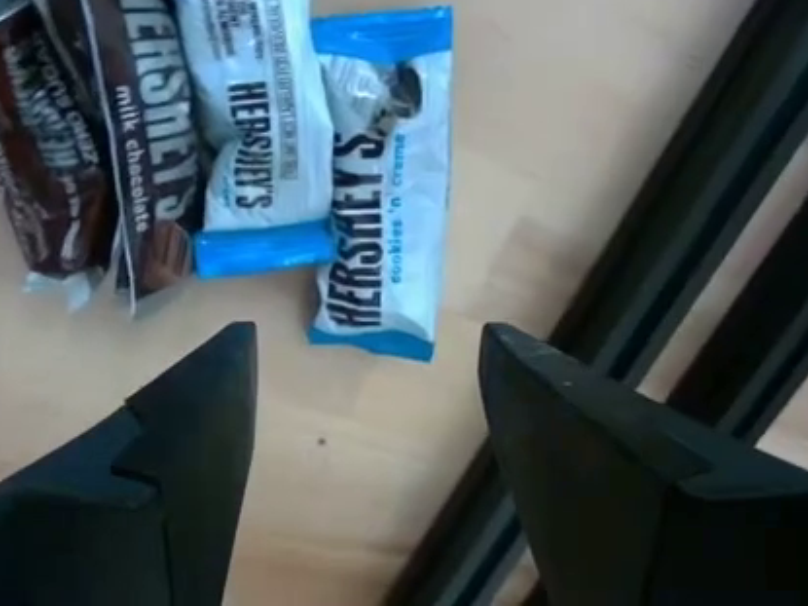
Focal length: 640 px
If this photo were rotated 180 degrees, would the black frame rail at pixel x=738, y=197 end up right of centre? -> No.
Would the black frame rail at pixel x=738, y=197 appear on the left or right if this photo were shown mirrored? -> Left.
